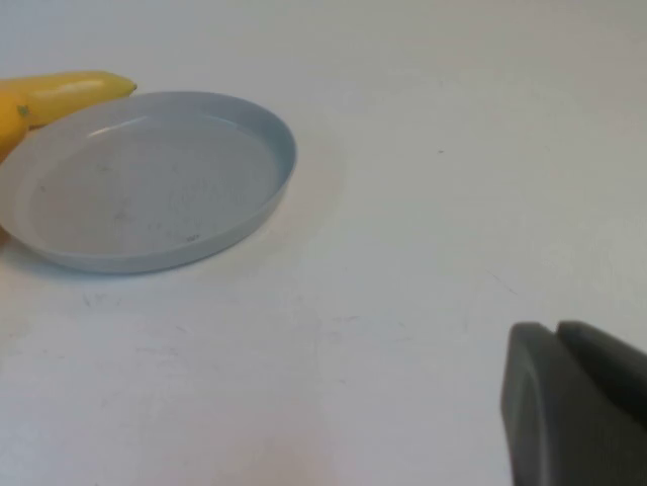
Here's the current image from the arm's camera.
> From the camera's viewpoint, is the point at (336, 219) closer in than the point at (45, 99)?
Yes.
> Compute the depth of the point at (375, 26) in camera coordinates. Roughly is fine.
58 centimeters.
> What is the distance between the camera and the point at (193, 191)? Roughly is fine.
38 centimeters.
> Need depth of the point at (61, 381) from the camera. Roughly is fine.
28 centimeters.
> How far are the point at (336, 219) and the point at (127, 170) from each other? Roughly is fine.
14 centimeters.
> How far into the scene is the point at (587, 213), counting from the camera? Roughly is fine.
36 centimeters.
